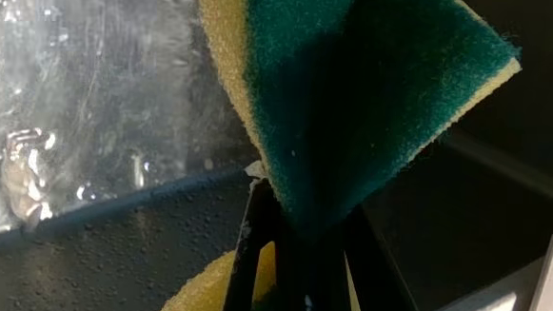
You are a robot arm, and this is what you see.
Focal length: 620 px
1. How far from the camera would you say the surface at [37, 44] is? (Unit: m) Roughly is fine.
0.38 m
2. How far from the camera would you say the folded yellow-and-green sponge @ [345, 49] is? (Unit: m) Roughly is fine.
0.10 m
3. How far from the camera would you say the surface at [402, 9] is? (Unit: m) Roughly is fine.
0.10 m
